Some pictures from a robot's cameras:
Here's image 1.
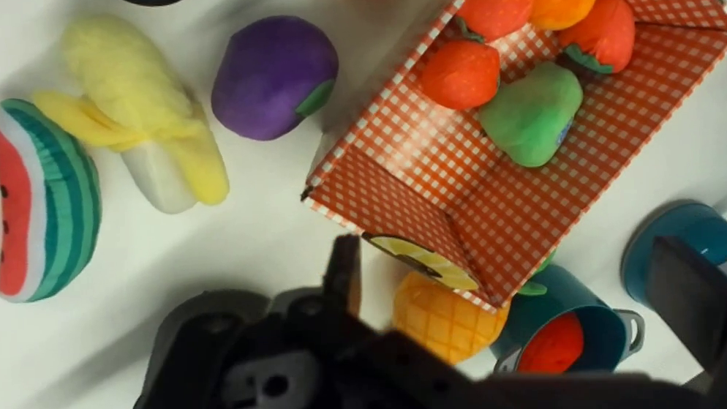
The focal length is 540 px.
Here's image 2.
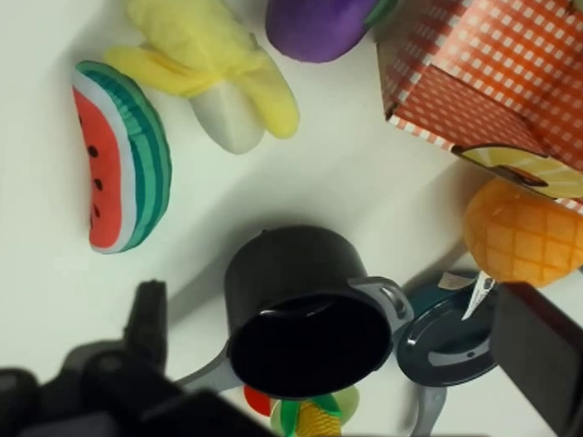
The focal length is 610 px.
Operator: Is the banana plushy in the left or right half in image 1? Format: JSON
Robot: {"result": "left"}
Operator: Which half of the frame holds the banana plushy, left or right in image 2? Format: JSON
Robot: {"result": "left"}
